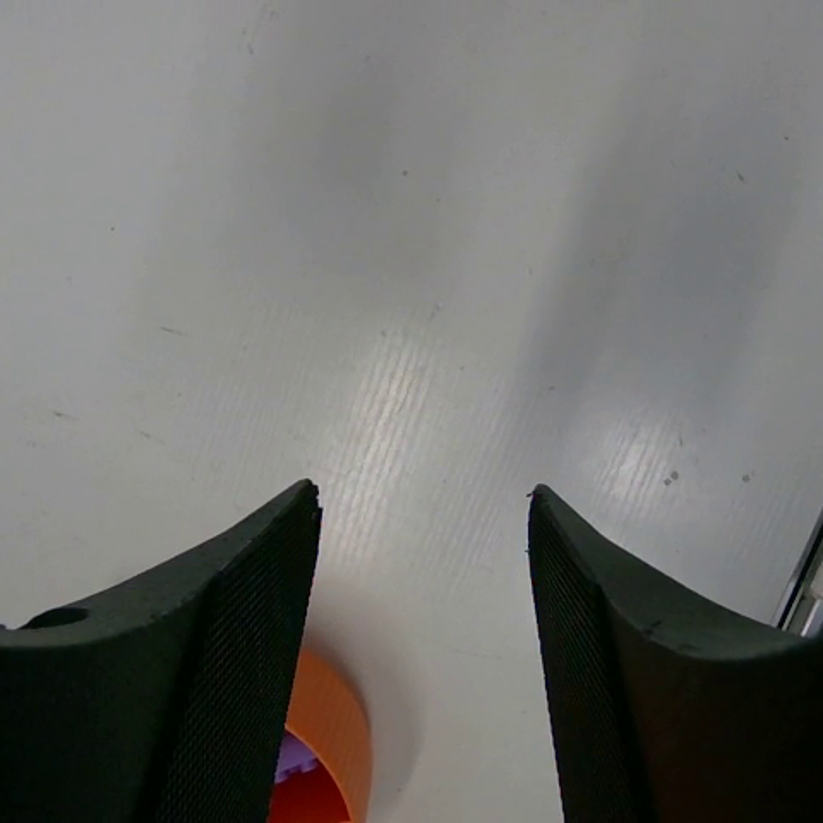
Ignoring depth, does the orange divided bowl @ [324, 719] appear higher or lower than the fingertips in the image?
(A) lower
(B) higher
(A) lower
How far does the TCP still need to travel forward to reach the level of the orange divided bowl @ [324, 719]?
14 millimeters.
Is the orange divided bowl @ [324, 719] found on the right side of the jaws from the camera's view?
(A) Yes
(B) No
(B) No
